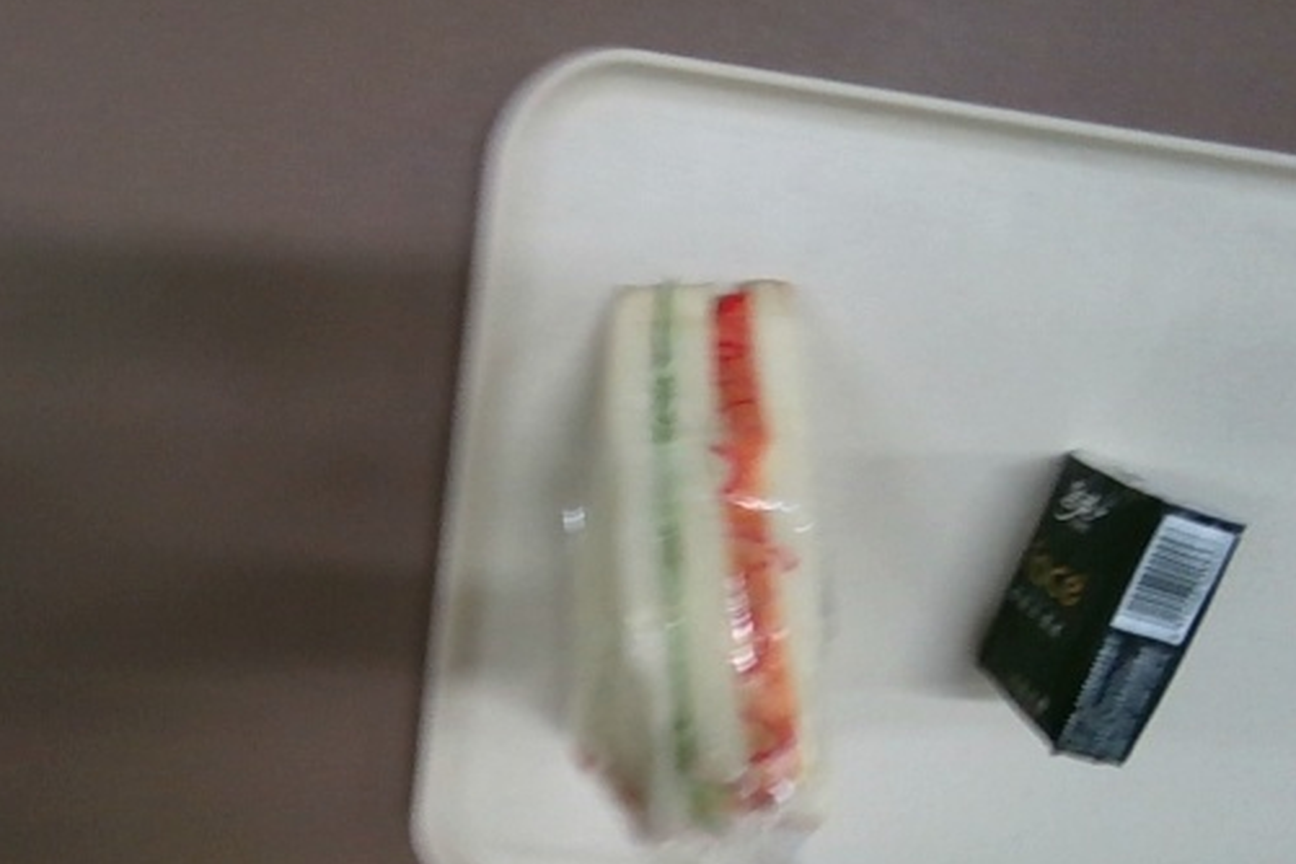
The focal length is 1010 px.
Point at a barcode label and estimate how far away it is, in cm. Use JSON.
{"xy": [1183, 578], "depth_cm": 25.8}
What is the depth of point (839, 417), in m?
0.299
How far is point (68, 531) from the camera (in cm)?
30.9
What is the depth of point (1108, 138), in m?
0.276
